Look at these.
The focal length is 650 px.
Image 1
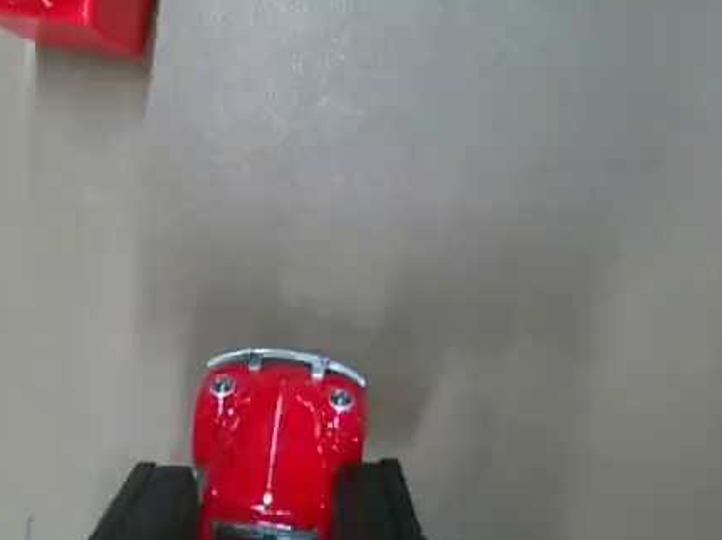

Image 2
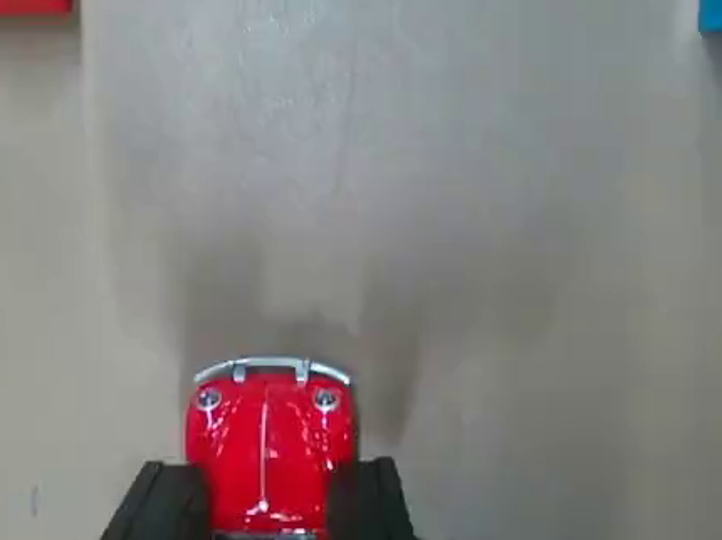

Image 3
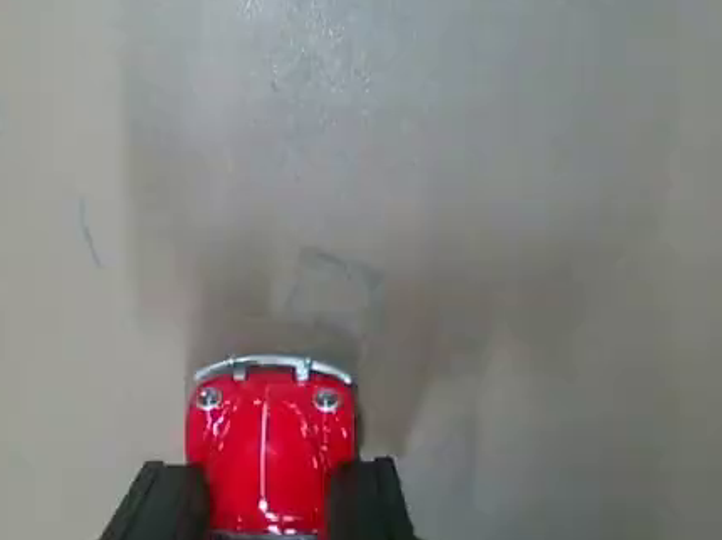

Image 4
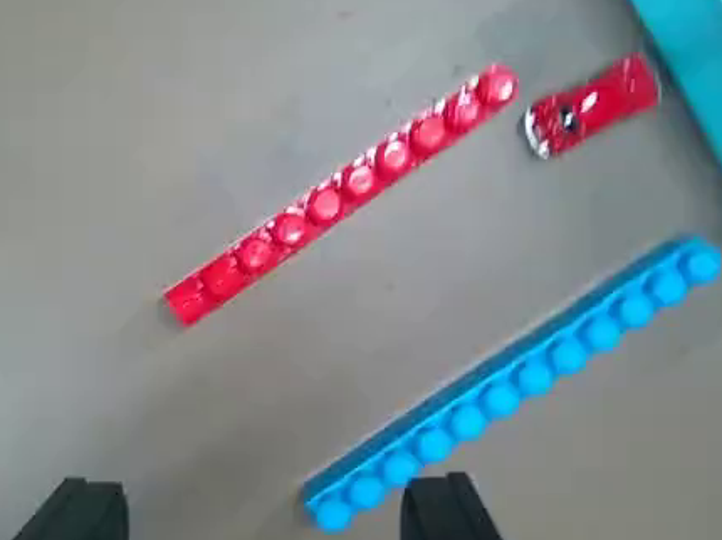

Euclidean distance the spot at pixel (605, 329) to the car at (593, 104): 6.8 inches
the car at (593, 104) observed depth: 20.2 inches
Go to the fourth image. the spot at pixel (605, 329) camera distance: 20.3 inches
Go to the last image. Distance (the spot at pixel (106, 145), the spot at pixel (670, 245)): 18.4 inches
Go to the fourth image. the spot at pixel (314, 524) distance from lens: 21.3 inches
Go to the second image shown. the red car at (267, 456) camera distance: 5.6 inches
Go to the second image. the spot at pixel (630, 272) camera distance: 7.3 inches
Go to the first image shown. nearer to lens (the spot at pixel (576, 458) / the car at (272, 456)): the car at (272, 456)
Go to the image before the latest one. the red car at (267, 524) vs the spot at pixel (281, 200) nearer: the red car at (267, 524)
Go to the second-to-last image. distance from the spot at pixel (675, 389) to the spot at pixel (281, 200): 4.6 inches
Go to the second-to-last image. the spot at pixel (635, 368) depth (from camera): 7.0 inches
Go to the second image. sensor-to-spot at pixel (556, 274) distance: 7.2 inches
